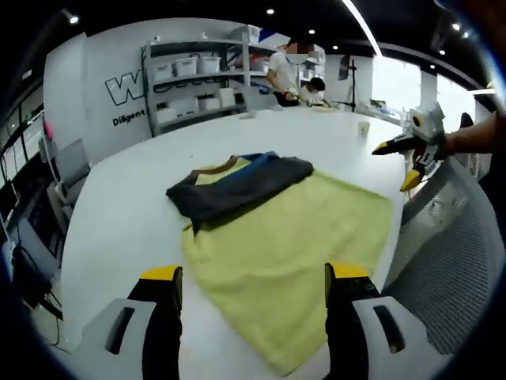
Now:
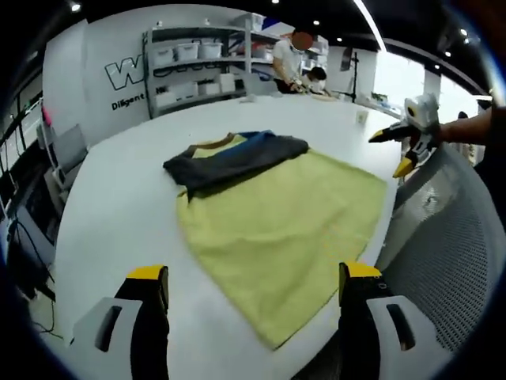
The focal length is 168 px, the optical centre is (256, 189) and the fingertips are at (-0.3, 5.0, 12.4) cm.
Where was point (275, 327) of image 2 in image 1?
[285, 357]
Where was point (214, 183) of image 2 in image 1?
[221, 214]
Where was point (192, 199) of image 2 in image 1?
[198, 233]
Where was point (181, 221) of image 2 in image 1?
[187, 255]
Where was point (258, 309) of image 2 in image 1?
[267, 343]
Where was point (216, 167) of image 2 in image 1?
[221, 195]
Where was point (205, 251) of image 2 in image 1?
[214, 288]
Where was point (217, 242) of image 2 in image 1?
[226, 278]
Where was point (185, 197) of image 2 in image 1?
[190, 231]
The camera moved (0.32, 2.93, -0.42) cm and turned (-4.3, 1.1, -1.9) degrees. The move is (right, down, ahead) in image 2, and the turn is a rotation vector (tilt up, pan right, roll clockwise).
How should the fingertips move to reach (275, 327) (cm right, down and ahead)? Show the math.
In image 1: (285, 357)
Lens distortion: too large to triangulate
Depth ≈ 11.7 cm
Right of the camera ≈ 1.8 cm
Down from the camera ≈ 12.8 cm
From the fingertips = (right, down, depth) - fingertips = (1.8, 12.8, 11.7) - (-0.3, 5.0, 12.4) = (2.1, 7.8, -0.7) cm
Is that point where the fingertips would close? no
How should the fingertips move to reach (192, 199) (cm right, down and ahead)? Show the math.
In image 1: (198, 233)
Lens distortion: too large to triangulate
Depth ≈ 25.1 cm
Right of the camera ≈ -10.0 cm
Down from the camera ≈ 1.6 cm
From the fingertips = (right, down, depth) - fingertips = (-10.0, 1.6, 25.1) - (-0.3, 5.0, 12.4) = (-9.7, -3.4, 12.7) cm
Is that point where the fingertips would close? no
